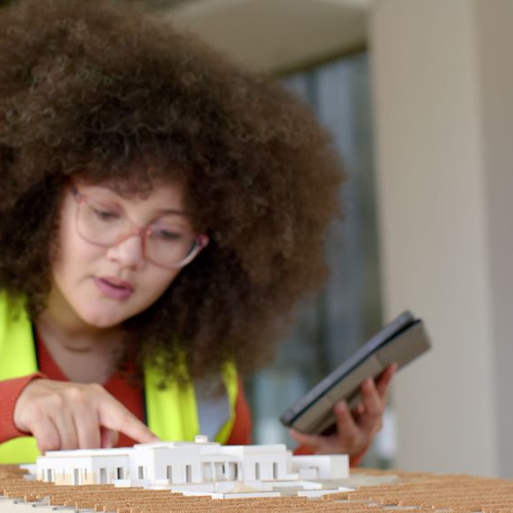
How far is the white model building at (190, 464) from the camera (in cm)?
149.6
